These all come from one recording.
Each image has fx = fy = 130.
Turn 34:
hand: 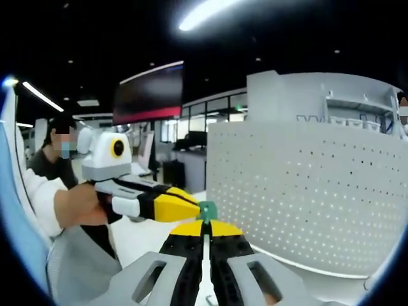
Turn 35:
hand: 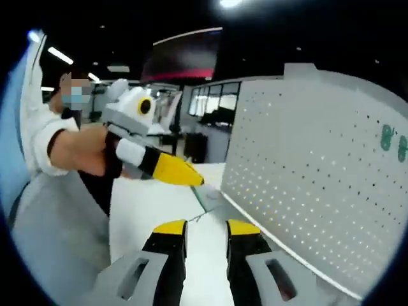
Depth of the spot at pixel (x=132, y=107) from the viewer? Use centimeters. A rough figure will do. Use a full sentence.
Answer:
Looking through the camera, the spot at pixel (x=132, y=107) is about 15 cm away.
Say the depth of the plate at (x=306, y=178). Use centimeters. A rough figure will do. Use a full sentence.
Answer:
The range from the camera to the plate at (x=306, y=178) is 21 cm.
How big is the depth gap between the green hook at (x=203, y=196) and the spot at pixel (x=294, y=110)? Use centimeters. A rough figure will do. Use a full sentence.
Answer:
From the viewpoint, the green hook at (x=203, y=196) is farther than the spot at pixel (x=294, y=110) by approximately 20 cm.
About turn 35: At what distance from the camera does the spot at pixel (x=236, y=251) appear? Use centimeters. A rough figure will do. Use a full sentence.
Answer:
The depth of the spot at pixel (x=236, y=251) is 6 cm.
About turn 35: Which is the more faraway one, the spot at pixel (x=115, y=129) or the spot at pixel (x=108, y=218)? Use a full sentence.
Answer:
Of the spot at pixel (x=115, y=129) and the spot at pixel (x=108, y=218), the one with the larger depth is the spot at pixel (x=108, y=218).
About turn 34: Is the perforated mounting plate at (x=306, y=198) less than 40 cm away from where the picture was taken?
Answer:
Yes
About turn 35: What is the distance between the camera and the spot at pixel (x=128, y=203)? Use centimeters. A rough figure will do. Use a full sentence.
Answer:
The estimated depth of the spot at pixel (x=128, y=203) from the camera is 31 cm.
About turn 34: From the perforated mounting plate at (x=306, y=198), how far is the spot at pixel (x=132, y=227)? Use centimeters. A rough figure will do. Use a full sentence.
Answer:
A string stretched from the perforated mounting plate at (x=306, y=198) to the spot at pixel (x=132, y=227) would measure 55 cm.
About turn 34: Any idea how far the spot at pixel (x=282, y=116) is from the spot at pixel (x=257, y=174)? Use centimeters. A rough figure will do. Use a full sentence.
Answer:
Measured point to point, the spot at pixel (x=282, y=116) and the spot at pixel (x=257, y=174) are 257 cm apart.
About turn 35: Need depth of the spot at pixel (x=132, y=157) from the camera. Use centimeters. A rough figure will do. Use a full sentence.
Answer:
The range from the camera to the spot at pixel (x=132, y=157) is 12 cm.
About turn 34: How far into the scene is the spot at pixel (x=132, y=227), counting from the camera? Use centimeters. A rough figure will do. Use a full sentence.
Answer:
The scene depth at the spot at pixel (x=132, y=227) is 40 cm.
